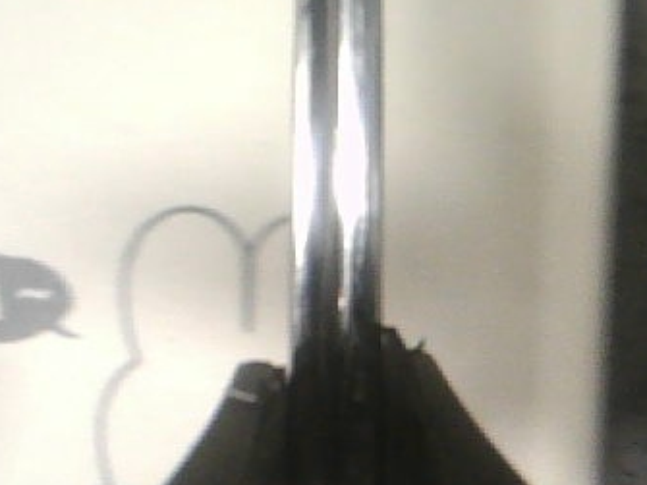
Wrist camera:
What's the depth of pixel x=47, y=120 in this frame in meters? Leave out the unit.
0.178
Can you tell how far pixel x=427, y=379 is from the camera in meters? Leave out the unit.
0.108
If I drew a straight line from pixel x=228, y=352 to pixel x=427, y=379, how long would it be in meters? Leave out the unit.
0.081
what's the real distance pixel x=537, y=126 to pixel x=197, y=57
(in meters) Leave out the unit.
0.063
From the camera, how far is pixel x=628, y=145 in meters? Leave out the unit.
0.168
